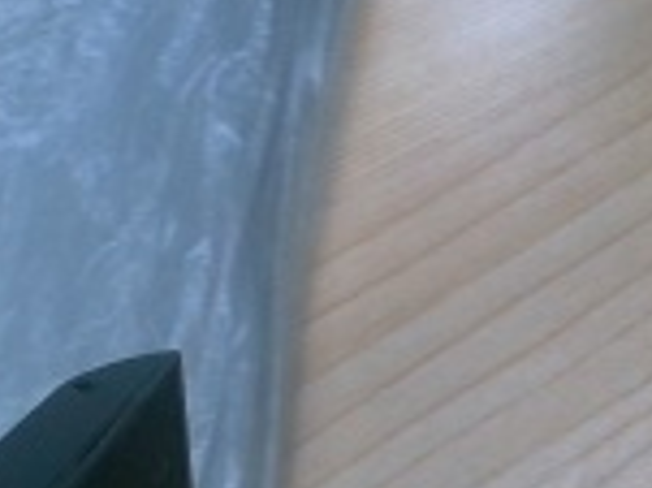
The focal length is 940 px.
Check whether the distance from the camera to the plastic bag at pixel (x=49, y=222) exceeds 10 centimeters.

Yes

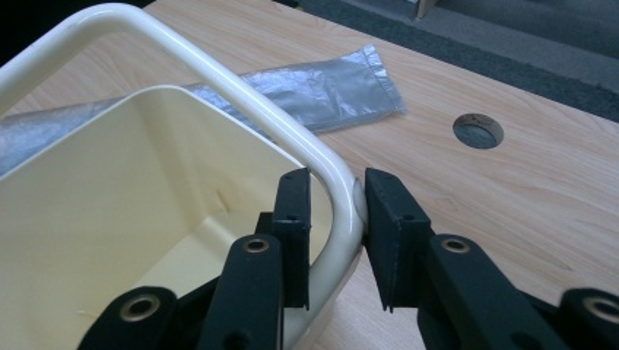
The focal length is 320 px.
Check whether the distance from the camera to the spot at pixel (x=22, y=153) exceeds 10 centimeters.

Yes

